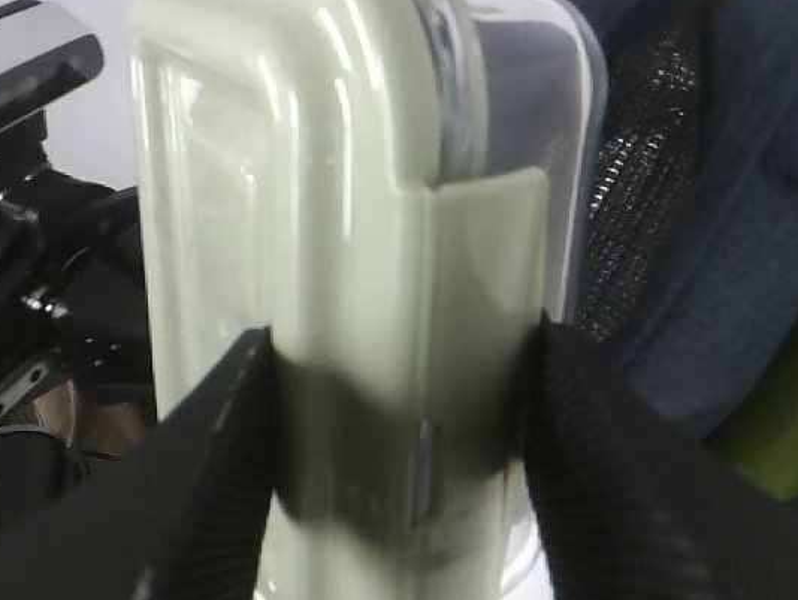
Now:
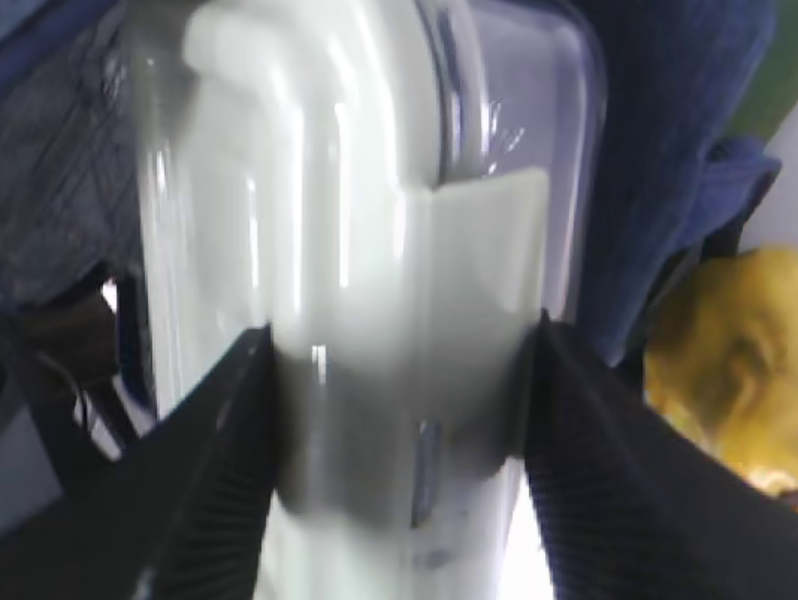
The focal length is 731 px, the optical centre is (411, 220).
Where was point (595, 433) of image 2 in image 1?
on the gripper
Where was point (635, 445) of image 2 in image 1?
on the gripper
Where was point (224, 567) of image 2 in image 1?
on the gripper
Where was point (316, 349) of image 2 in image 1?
moved
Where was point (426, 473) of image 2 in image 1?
moved
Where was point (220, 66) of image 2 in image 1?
moved
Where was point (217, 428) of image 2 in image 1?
on the gripper
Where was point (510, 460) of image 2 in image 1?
moved
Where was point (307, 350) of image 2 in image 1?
moved
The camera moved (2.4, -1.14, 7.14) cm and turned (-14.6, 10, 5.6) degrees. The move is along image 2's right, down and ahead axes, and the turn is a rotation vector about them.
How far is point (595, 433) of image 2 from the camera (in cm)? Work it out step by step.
Match in image 1: it moves with the camera, so can't triangulate
Depth ≈ 8.5 cm
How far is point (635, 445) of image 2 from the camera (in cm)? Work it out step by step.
Match in image 1: it moves with the camera, so can't triangulate
Depth ≈ 8.1 cm
